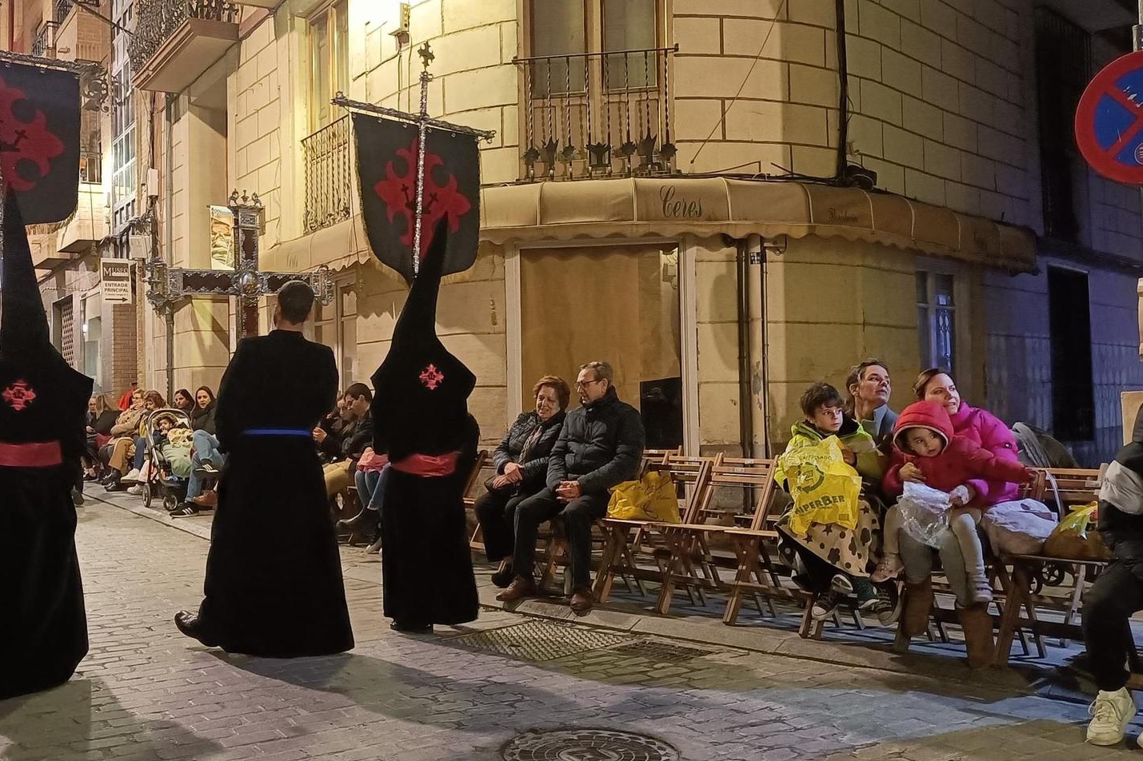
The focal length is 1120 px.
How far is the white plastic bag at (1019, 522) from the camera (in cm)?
560.2
